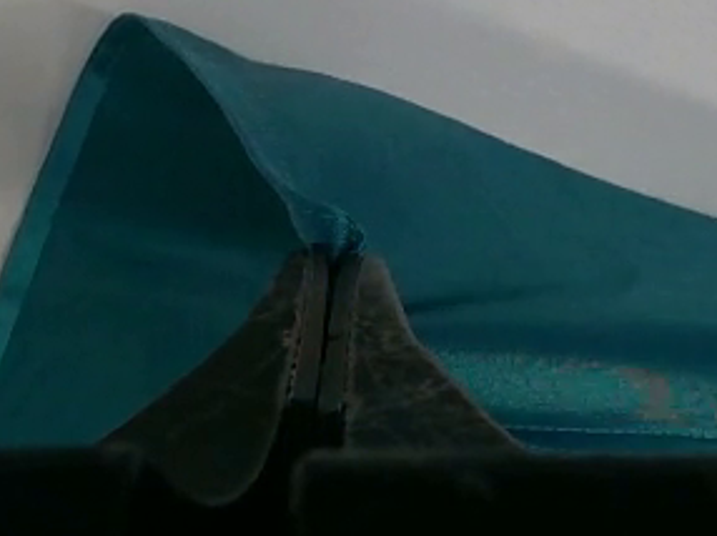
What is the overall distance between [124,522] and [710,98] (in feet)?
1.198

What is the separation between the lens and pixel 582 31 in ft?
1.123

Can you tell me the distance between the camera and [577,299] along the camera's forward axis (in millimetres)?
318

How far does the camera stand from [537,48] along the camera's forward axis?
337 millimetres

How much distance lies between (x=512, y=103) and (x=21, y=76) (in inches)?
6.37

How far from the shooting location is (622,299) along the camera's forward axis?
32.4 centimetres

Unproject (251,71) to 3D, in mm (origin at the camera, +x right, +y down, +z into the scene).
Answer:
(-32, -60, 296)

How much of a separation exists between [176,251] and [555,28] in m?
0.152

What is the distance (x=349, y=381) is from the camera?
0.094 meters

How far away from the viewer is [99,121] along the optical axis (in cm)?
28.8

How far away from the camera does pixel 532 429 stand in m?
0.304

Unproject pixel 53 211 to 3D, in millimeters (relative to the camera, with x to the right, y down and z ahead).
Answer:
(-89, -17, 289)

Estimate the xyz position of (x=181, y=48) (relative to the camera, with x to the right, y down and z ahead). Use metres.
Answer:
(-0.052, -0.064, 0.282)

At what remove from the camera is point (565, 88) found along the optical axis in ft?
1.128

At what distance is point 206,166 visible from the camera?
29.6 centimetres

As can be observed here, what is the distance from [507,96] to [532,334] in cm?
8.5
